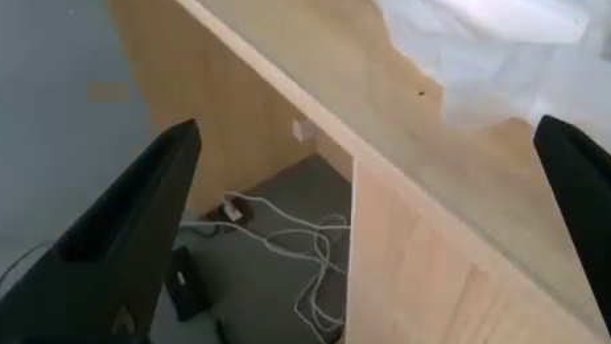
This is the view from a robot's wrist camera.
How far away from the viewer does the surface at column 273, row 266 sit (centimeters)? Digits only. 132.8
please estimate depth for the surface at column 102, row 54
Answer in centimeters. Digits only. 201.8
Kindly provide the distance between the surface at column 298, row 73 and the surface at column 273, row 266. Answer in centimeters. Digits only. 108.5
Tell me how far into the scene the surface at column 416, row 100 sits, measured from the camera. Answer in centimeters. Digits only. 27.7
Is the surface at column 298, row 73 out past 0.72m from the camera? No.
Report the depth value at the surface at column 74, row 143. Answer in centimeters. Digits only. 171.3
